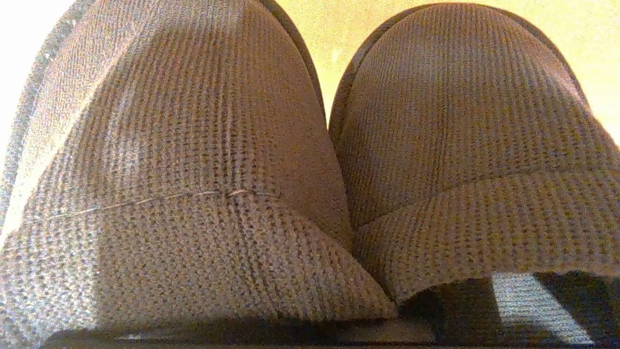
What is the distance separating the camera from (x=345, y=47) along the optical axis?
0.213 meters

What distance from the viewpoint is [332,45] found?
0.211 meters

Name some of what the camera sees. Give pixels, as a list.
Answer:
- slippers (310, 169)
